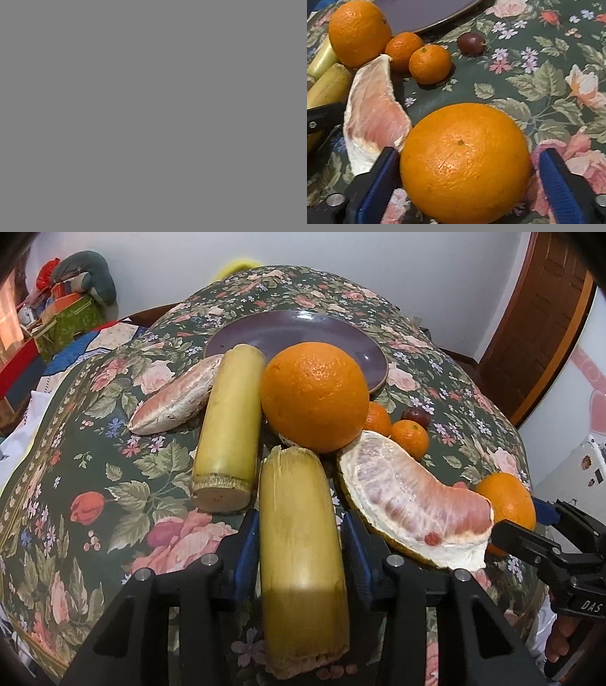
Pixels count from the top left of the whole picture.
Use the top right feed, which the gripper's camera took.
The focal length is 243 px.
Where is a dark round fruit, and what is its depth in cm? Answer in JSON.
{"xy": [472, 43], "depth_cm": 19.2}
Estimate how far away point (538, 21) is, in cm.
20.7
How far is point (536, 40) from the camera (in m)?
0.189
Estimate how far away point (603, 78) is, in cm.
16.4
